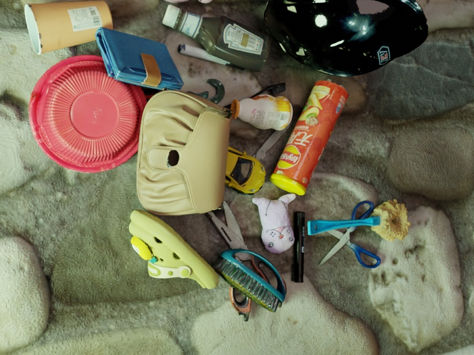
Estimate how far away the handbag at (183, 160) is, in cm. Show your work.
Edge pixels: (180, 91), (180, 215)
Actual size ≈ 20.1 cm
Size in the image = 215 - 91 = 124 px
Focal length ≈ 540 px
Distance from the camera = focal length * actual size / size in the image = 540 * 20.1 / 124 = 87.5 cm
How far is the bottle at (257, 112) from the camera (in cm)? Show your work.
Edge pixels: (230, 109), (292, 113)
Actual size ≈ 11.3 cm
Size in the image = sqrt((292 - 230)^2 + (113 - 109)^2) = 62 px
Distance from the camera = focal length * actual size / size in the image = 540 * 11.3 / 62 = 98.4 cm
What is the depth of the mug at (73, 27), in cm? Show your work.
Edge pixels: (27, 30), (110, 10)
Actual size ≈ 13.6 cm
Size in the image = sqrt((110 - 27)^2 + (30 - 10)^2) = 85 px
Distance from the camera = focal length * actual size / size in the image = 540 * 13.6 / 85 = 86.4 cm
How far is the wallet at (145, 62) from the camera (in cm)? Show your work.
Edge pixels: (96, 30), (182, 87)
Actual size ≈ 16.6 cm
Size in the image = sqrt((182 - 96)^2 + (87 - 30)^2) = 103 px
Distance from the camera = focal length * actual size / size in the image = 540 * 16.6 / 103 = 87.0 cm
